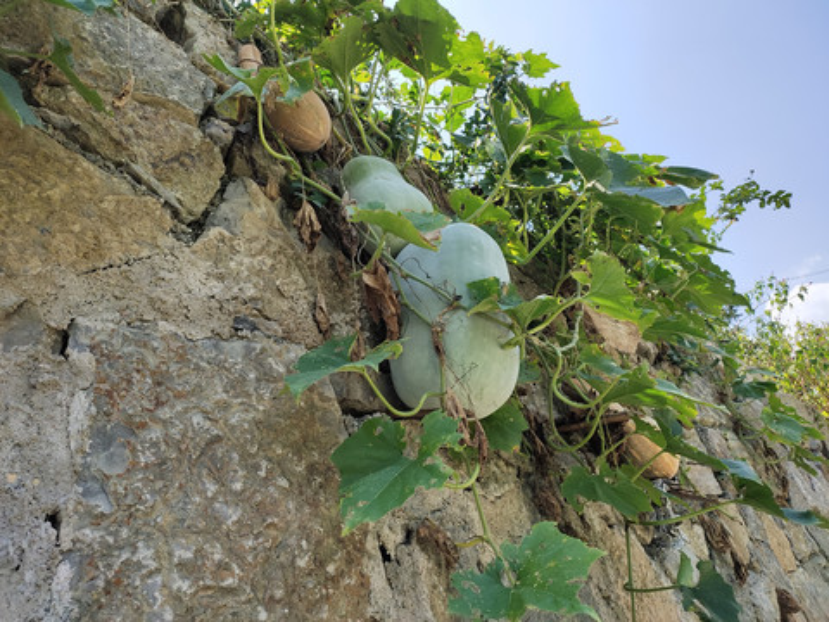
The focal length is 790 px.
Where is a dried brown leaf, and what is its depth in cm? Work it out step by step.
Position in the image: (382, 299)
Edge pixels: (372, 266), (394, 337)
Apparent span = √((394 - 372)² + (337 - 266)²) = 74 px
Real span ≈ 11.9 cm
Distance from the camera = focal length × real span / apparent span = 790 × 11.9 / 74 = 127.0 cm
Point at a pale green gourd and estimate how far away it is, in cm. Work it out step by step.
Position in the image: (460, 330)
Edge pixels: (449, 225), (467, 408)
Apparent span = √((467 - 449)² + (408 - 225)²) = 184 px
Real span ≈ 29.5 cm
Distance from the camera = focal length × real span / apparent span = 790 × 29.5 / 184 = 126.7 cm
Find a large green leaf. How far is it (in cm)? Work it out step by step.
Position in the image: (389, 465)
Edge pixels: (341, 500), (456, 422)
Apparent span = √((456 - 341)² + (500 - 422)²) = 139 px
Real span ≈ 18.6 cm
Distance from the camera = focal length × real span / apparent span = 790 × 18.6 / 139 = 105.7 cm
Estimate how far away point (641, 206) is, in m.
1.515
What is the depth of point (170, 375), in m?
1.046
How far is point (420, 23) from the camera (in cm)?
140.1
